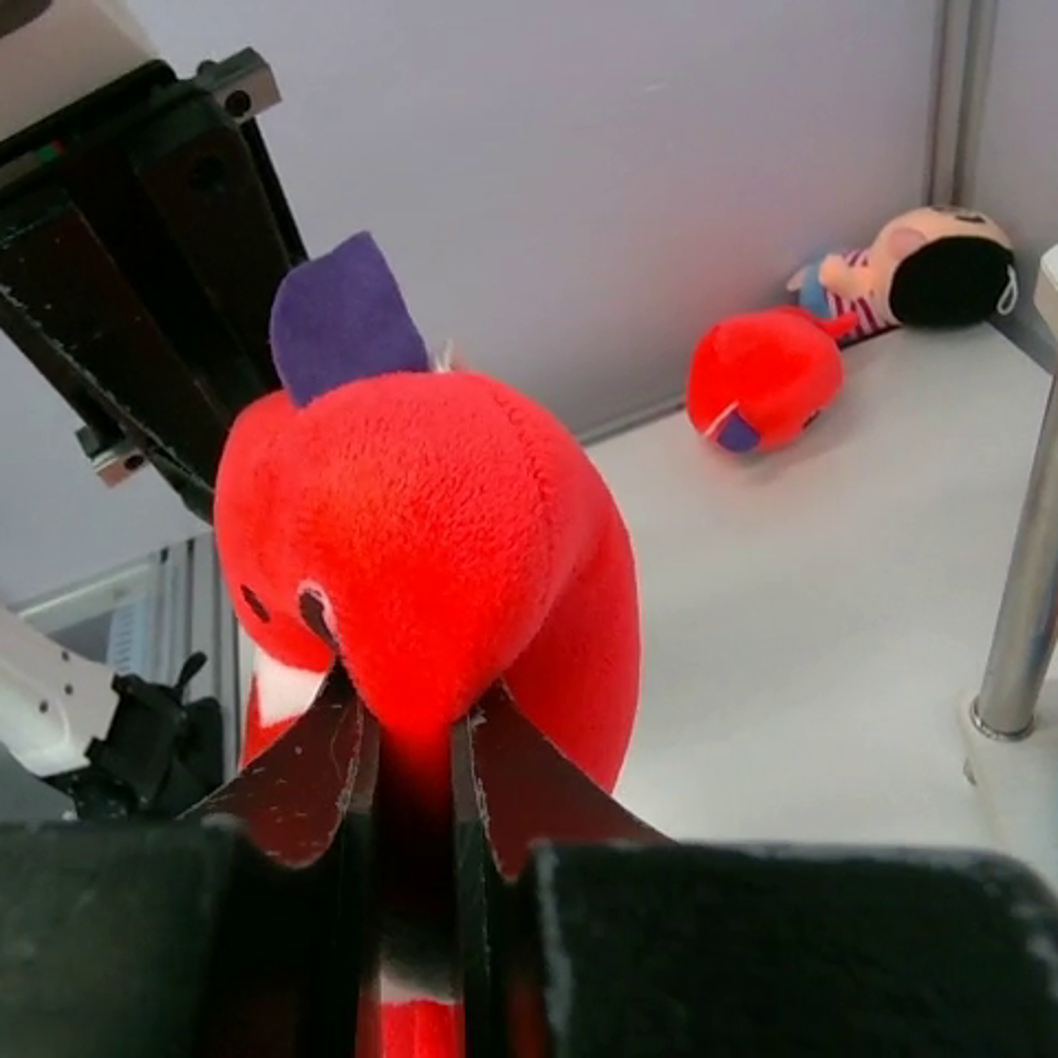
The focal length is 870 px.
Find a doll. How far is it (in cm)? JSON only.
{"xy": [940, 265], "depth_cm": 68.7}
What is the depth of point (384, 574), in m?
0.110
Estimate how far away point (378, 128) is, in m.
0.634
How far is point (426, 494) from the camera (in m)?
0.112
